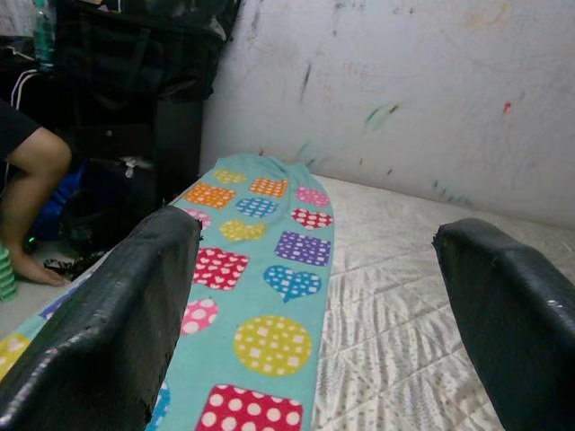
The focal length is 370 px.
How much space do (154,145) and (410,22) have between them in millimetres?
907

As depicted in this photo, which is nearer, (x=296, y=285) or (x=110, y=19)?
(x=296, y=285)

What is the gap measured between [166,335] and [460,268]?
0.233 ft

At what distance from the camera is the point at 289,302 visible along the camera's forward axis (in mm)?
679

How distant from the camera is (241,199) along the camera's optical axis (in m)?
1.03

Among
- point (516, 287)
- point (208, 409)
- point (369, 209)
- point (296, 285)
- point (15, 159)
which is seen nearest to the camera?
point (516, 287)

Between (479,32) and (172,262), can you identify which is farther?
(479,32)

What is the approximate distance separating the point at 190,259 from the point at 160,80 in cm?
104.7

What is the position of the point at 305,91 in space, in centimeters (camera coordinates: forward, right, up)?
(131.1, 6.4, 43.0)

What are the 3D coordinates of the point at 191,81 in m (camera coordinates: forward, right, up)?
(1.057, -0.275, 0.376)

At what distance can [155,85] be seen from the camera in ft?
3.32

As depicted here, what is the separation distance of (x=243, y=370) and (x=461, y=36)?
1198 millimetres

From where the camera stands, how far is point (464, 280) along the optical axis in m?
0.09

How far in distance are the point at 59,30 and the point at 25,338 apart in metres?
0.92

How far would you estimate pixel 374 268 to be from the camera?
2.753 feet

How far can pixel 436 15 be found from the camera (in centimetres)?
116.6

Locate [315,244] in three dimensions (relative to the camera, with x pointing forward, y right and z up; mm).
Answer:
(890, 70, -81)

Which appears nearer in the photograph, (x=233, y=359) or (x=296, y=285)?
(x=233, y=359)

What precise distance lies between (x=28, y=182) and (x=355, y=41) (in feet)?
3.52

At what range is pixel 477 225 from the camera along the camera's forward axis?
9.2cm

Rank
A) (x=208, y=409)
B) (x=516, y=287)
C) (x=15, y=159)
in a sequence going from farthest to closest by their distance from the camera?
(x=15, y=159)
(x=208, y=409)
(x=516, y=287)

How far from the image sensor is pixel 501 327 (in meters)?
0.07

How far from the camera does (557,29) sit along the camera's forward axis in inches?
44.34
